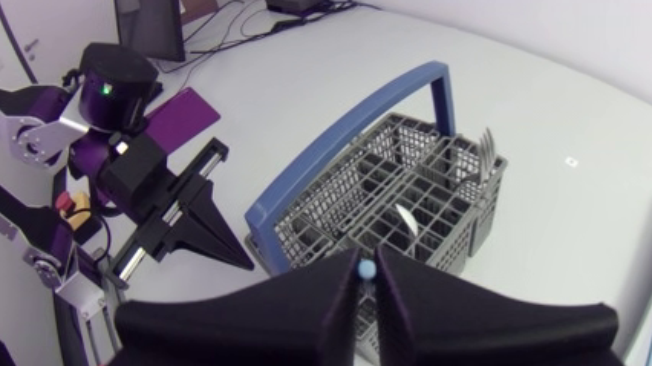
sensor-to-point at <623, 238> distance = 310 mm
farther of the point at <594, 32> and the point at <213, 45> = The point at <213, 45>
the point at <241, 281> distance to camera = 428 mm
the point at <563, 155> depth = 420 mm
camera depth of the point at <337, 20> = 929 mm
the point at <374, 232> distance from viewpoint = 291 mm
